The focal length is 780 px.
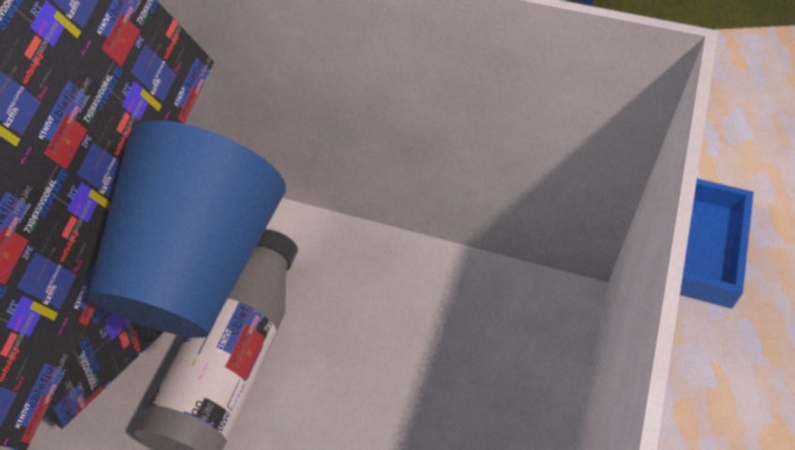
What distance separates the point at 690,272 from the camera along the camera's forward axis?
1.737 ft

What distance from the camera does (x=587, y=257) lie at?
1.676ft

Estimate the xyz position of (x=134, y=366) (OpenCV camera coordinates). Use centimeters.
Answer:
(-16.8, 9.0, 50.0)

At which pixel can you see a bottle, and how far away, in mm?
(222,357), 451 mm

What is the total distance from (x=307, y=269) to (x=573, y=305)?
18.1 centimetres

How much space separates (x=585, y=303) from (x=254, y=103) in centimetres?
25.1

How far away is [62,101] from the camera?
0.34m

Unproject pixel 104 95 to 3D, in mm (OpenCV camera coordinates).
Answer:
(-135, -60, 362)

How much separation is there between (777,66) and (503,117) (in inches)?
13.22

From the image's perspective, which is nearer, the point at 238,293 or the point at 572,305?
the point at 238,293

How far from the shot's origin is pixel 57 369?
1.169 ft

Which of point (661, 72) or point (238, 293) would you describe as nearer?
point (661, 72)

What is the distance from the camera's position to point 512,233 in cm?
51.7

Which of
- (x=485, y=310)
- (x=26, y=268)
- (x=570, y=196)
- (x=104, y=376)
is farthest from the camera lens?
(x=485, y=310)

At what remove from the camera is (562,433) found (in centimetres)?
46.9

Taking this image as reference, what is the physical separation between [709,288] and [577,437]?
0.13m

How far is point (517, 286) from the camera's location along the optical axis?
1.727ft

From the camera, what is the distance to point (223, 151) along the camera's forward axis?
0.34 metres
